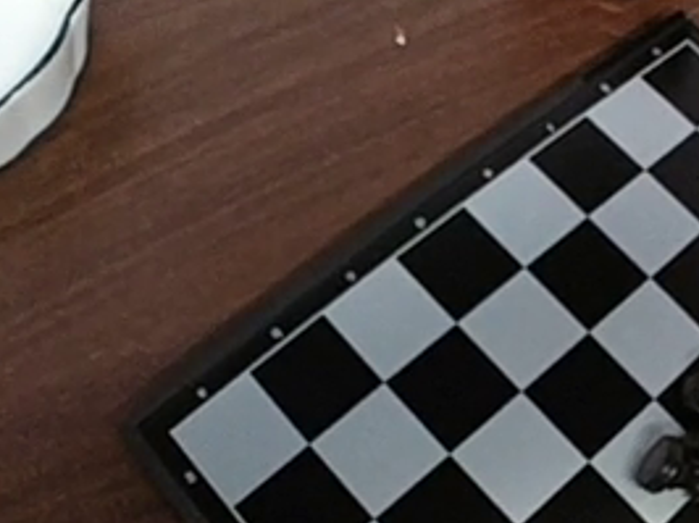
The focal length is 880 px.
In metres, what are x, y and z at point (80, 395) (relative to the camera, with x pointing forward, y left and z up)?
(0.305, 0.097, -0.046)

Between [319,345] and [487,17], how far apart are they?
170 mm

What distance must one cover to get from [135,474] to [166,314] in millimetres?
59

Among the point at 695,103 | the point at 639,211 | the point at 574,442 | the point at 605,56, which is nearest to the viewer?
the point at 574,442

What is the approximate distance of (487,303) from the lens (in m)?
0.29

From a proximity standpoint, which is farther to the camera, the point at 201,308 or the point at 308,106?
the point at 308,106

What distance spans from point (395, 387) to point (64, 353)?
0.12 m

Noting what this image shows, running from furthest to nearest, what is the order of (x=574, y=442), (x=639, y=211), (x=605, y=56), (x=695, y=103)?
(x=605, y=56), (x=695, y=103), (x=639, y=211), (x=574, y=442)

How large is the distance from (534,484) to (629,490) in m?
0.03

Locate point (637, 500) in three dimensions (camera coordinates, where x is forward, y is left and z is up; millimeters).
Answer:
(262, -90, -76)

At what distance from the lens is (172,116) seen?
35.5 cm

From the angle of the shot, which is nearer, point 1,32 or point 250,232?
point 250,232

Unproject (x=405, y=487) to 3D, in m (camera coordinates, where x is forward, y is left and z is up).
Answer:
(0.270, -0.017, -0.070)

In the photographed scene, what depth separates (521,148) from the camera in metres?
0.32

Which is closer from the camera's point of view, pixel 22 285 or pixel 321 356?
pixel 321 356

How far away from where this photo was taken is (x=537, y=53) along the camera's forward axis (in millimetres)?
361

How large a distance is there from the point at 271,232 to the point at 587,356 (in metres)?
0.12

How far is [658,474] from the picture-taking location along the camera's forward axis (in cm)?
25.2

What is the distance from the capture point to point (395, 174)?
1.109 ft

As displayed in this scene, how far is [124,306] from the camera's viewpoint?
0.32 m

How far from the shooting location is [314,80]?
0.36 m

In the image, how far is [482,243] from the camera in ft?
1.00

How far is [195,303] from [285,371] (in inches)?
1.97
